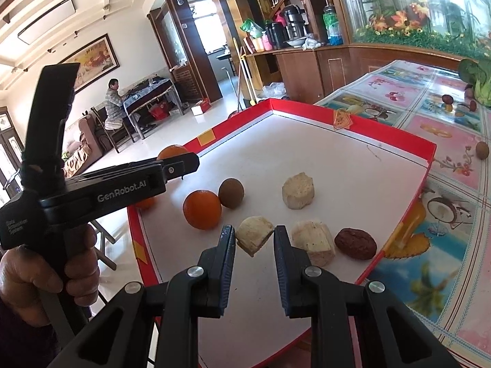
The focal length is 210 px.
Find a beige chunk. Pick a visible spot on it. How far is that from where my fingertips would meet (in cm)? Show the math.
Where the fingertips would meet: pixel (255, 234), depth ≈ 12.9 cm
Beige chunk: pixel (253, 231), depth ≈ 11.3 cm
Forward = object depth - fingertip depth = 11.3 - 12.9 = -1.6 cm
Right of the fingertips ≈ -0.1 cm
Down from the fingertips ≈ -0.6 cm
Straight-line distance = sqrt(forward^2 + right^2 + down^2) = sqrt((-1.6)^2 + (-0.1)^2 + (-0.6)^2) = 1.7 cm
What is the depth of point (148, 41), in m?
3.533
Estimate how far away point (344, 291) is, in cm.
6.5
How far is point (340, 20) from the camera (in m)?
1.035
